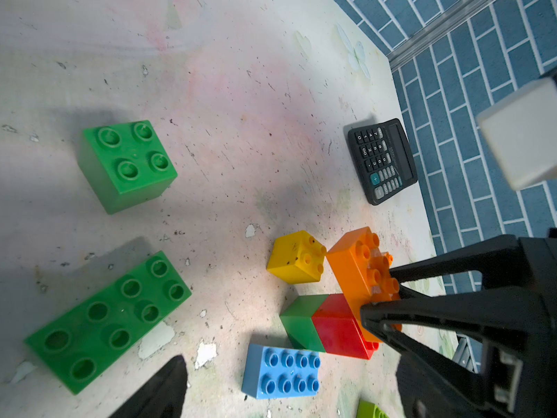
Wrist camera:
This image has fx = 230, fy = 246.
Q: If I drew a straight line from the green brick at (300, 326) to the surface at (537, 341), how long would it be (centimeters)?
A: 14.3
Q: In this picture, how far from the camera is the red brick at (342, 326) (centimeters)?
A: 15.8
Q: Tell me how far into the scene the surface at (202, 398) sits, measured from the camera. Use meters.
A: 0.150
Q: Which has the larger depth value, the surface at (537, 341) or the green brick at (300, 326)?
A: green brick at (300, 326)
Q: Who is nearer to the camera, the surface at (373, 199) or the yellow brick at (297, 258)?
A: yellow brick at (297, 258)
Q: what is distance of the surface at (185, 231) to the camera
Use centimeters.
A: 17.1
